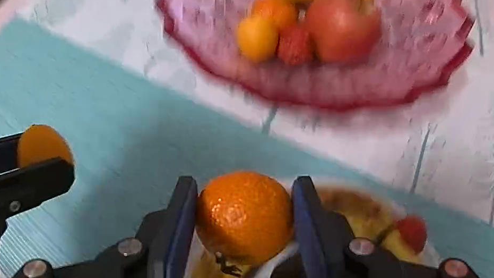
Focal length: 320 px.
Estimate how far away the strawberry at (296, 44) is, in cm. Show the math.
Real size ≈ 2.7 cm
Edges: (278, 44), (312, 44)
Size in the image = 312 - 278 = 34 px
Depth = focal length · real size / size in the image = 320 · 2.7 / 34 = 25.4 cm
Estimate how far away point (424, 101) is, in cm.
25.9
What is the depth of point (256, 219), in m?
0.107
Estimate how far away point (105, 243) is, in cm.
21.1
